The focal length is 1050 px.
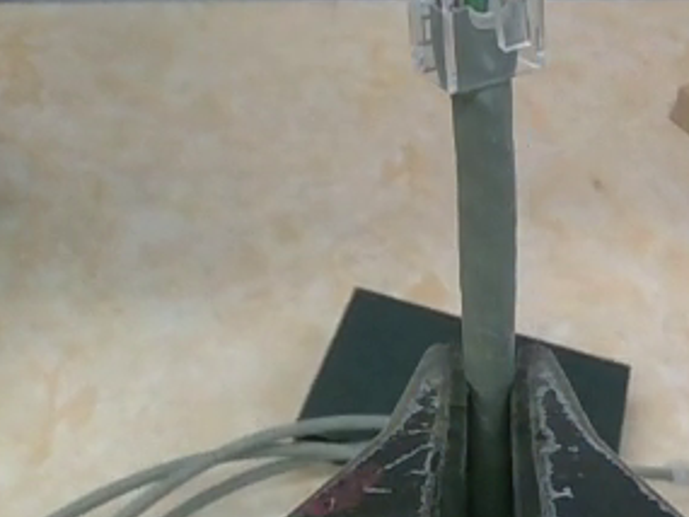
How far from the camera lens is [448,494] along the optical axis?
0.094 metres

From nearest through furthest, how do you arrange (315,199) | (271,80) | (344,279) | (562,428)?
(562,428) → (344,279) → (315,199) → (271,80)

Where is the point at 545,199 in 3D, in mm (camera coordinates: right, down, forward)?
(136, -40, 694)

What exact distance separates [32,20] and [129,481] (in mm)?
400

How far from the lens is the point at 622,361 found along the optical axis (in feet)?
1.961

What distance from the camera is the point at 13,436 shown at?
0.531m

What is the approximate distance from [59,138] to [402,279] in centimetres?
23.5

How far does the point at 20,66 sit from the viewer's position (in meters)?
0.736

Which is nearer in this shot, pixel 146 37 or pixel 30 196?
pixel 30 196

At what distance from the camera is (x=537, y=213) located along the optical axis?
2.239 ft

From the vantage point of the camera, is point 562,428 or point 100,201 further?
point 100,201

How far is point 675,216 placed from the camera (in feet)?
2.286

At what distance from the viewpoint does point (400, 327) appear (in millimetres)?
569

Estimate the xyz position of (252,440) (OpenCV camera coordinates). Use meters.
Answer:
(-0.042, 0.088, 0.524)

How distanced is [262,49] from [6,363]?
322 millimetres

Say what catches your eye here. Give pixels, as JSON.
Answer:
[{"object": "grey cable", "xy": [482, 225]}]

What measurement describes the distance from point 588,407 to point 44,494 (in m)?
0.265

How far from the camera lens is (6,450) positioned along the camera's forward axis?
0.525m
